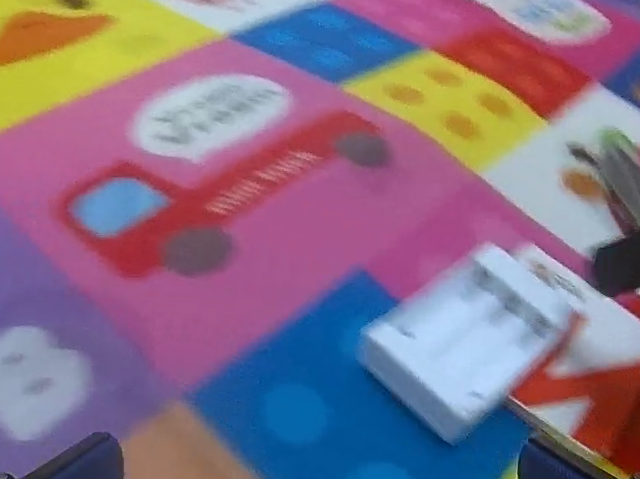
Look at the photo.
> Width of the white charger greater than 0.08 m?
nope
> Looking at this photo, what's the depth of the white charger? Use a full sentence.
Relative to the camera, the white charger sits at a depth of 0.226 m.
